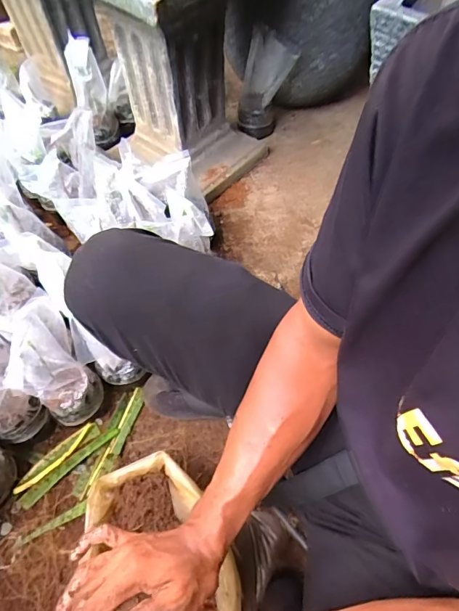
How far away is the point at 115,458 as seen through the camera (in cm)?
67.4

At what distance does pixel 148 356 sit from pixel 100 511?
0.306 meters

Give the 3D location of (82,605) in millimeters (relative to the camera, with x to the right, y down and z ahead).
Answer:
(-120, 245, 331)

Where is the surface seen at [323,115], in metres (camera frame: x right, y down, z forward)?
(0.274, -0.553, 1.179)

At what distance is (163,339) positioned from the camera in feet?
1.315

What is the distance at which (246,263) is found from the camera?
2.888ft

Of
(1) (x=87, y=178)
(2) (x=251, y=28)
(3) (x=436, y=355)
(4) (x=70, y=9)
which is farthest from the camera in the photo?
(4) (x=70, y=9)

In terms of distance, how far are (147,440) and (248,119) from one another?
83.3 cm

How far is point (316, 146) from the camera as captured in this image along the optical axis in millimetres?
1106

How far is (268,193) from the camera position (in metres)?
1.005

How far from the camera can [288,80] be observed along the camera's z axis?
3.277 ft

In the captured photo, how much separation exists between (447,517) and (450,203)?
226mm

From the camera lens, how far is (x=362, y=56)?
41.74 inches

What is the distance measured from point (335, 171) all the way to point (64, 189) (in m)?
0.653

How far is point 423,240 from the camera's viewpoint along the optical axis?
0.739 feet

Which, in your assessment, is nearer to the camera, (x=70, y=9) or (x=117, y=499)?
(x=117, y=499)

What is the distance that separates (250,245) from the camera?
0.913 metres

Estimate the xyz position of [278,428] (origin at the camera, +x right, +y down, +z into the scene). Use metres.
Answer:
(0.045, 0.114, 0.374)

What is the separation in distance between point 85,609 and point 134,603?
4.0 cm

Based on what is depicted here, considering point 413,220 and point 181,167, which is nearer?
point 413,220

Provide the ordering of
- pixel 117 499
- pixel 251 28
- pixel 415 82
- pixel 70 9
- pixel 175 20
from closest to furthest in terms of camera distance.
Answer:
pixel 415 82
pixel 117 499
pixel 175 20
pixel 251 28
pixel 70 9

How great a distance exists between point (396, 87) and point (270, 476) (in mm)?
324

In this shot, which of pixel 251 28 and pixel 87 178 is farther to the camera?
pixel 251 28
